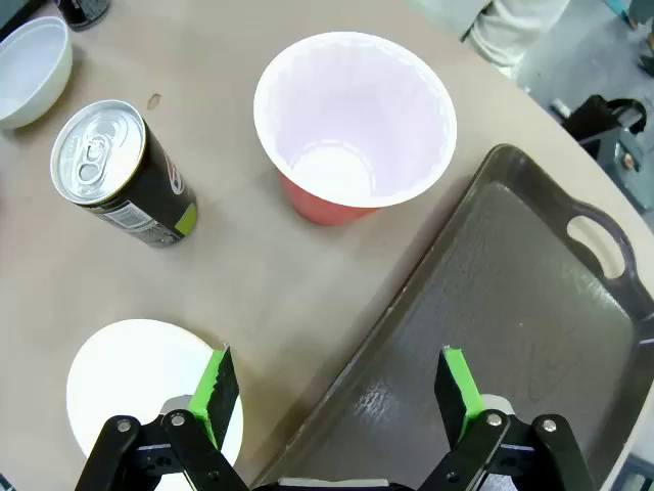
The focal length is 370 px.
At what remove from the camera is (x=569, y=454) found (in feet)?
0.24

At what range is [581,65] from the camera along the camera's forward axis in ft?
3.76

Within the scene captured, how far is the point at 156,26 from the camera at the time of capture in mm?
271

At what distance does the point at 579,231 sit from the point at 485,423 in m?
0.28

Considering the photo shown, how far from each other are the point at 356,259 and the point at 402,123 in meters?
0.10

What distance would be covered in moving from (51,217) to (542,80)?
4.746ft

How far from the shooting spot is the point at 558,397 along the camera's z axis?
0.829ft

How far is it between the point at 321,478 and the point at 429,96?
248 mm

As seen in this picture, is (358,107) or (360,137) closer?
(358,107)

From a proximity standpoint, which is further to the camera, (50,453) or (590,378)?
(590,378)

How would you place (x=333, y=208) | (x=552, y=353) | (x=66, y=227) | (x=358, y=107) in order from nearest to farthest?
(x=333, y=208), (x=358, y=107), (x=66, y=227), (x=552, y=353)

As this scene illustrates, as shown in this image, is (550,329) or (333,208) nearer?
(333,208)

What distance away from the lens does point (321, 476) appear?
22.6cm

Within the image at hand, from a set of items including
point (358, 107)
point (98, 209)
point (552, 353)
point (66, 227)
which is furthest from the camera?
point (552, 353)

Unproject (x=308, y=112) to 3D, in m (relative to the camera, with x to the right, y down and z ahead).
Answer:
(-0.012, -0.085, 0.212)

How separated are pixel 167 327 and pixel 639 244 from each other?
0.43m

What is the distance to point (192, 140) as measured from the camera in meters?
0.26

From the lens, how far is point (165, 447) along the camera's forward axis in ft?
0.28

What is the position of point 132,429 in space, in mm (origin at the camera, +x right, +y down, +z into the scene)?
(-53, 48, 83)

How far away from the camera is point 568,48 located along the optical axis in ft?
3.78

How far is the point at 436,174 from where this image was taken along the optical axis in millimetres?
158

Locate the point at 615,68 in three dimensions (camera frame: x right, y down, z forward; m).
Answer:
(1.349, -0.869, 1.193)

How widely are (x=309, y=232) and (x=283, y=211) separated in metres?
0.02
